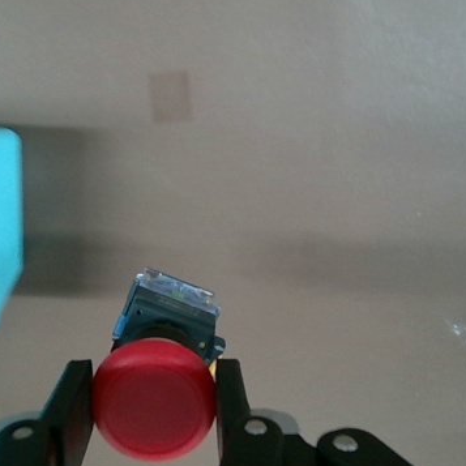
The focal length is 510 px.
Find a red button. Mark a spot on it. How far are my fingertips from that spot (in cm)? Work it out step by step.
Where the fingertips would meet: pixel (153, 388), depth ≈ 16.4 cm
Red button: pixel (153, 393), depth ≈ 14.7 cm
Ahead = object depth − fingertip depth = 14.7 − 16.4 = -1.7 cm
Right of the fingertips ≈ 0.1 cm
Down from the fingertips ≈ -0.5 cm
Distance = √(ahead² + right² + down²) = √((-1.7)² + 0.1² + (-0.5)²) = 1.8 cm
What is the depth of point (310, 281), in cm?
32.8
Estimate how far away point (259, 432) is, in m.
0.114
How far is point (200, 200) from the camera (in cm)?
31.5
